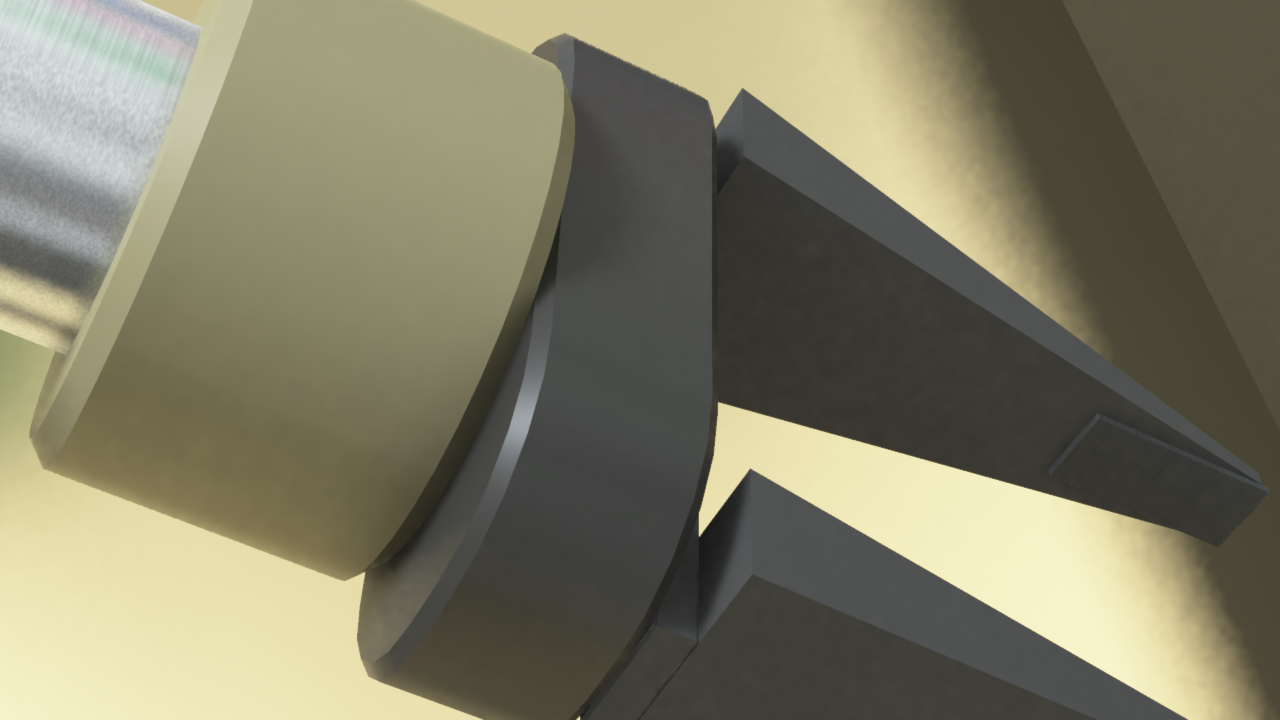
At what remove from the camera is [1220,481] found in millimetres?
358

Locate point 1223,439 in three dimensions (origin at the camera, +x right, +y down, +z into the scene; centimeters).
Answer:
(12.5, 1.7, 49.6)

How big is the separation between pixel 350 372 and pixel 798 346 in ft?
0.33

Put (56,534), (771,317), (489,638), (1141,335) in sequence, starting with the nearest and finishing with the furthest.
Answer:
(489,638) → (771,317) → (56,534) → (1141,335)

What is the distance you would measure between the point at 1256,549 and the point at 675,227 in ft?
0.75

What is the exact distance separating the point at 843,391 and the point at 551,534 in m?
0.10

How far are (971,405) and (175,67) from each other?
0.449 ft

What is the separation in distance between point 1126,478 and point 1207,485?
0.01 metres

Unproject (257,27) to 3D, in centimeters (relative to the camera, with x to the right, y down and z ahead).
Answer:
(-4.4, -3.8, 26.5)

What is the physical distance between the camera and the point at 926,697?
0.911 feet

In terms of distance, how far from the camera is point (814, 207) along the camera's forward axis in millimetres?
329

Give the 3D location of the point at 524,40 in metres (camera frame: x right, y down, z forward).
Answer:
(-0.029, -0.080, 0.578)

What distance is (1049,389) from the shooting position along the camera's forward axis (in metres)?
0.35

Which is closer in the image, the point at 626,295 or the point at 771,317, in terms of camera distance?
the point at 626,295

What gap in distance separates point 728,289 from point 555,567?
89mm

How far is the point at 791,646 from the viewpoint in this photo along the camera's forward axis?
268 mm

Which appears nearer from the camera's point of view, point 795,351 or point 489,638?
point 489,638

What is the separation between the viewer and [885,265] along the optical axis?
0.34m

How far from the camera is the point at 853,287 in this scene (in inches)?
13.30

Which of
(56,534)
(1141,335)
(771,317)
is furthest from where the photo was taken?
(1141,335)

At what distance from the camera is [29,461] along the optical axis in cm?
49.4

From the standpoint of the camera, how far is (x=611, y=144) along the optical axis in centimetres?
30.0

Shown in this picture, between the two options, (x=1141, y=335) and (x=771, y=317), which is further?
(x=1141, y=335)
